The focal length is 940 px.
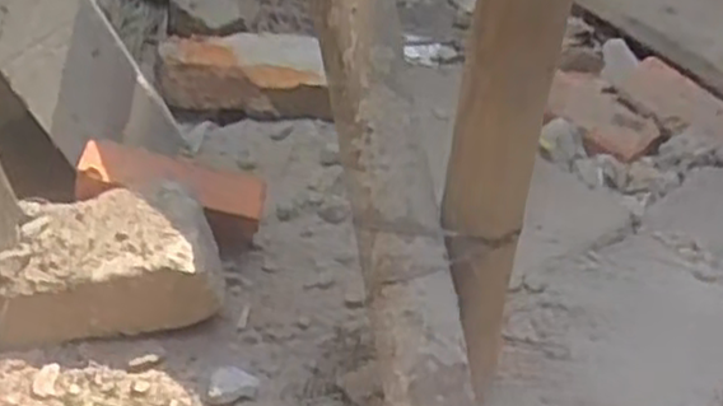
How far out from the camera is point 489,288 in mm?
624

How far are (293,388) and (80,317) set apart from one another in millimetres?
172

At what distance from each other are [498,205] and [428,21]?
73.9cm

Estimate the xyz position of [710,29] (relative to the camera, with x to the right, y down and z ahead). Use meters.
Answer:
(0.455, -0.226, 1.230)

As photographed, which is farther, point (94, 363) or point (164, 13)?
point (164, 13)

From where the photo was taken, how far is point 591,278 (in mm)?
833

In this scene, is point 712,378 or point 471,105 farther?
point 712,378

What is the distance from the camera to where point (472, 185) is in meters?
0.578

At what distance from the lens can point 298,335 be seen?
0.756 meters

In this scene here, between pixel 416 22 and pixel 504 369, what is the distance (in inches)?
26.24

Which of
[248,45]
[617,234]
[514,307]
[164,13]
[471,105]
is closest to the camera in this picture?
[471,105]

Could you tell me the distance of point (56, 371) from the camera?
72.2 centimetres

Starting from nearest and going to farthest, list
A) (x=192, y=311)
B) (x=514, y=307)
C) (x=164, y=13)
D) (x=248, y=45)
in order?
(x=192, y=311) → (x=514, y=307) → (x=248, y=45) → (x=164, y=13)

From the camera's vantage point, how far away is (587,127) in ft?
3.454

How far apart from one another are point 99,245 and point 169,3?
569 millimetres

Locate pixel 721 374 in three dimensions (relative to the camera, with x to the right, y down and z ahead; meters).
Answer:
(0.284, 0.136, 0.745)

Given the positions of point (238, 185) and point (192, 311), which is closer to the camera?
point (192, 311)

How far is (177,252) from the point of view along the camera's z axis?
70.0cm

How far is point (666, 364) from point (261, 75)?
0.520 m

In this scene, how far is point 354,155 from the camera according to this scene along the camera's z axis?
59.9 cm

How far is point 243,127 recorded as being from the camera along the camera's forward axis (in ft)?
3.292

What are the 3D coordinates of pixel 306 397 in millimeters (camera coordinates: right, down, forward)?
(-41, 145, 699)

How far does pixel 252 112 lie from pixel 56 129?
0.241m
